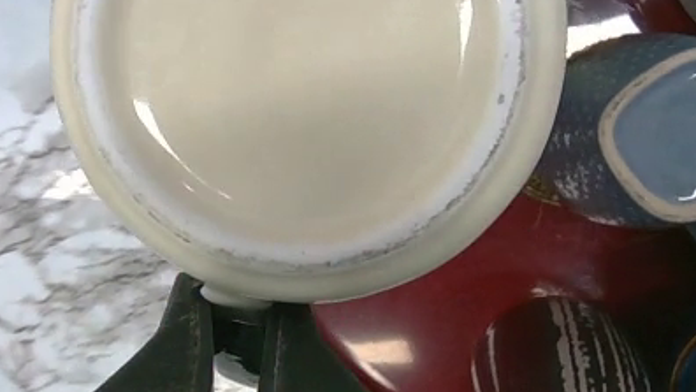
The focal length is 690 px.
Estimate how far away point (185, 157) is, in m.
0.111
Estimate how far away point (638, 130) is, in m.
0.187
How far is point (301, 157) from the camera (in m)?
0.107
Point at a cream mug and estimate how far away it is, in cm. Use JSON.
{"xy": [311, 11], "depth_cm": 10.5}
